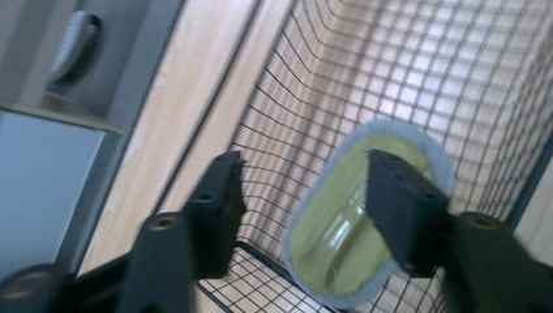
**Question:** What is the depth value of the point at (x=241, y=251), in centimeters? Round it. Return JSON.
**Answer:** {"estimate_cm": 26}

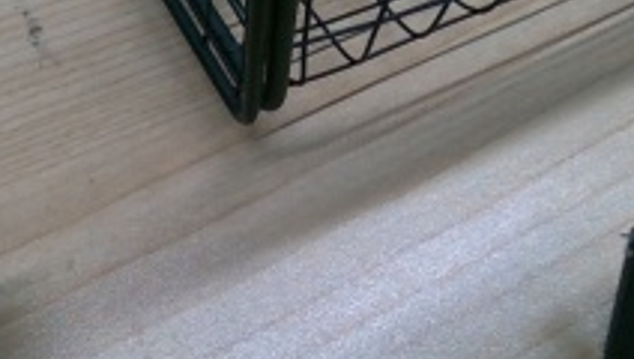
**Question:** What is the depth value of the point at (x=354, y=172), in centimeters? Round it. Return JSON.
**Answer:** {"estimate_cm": 12}

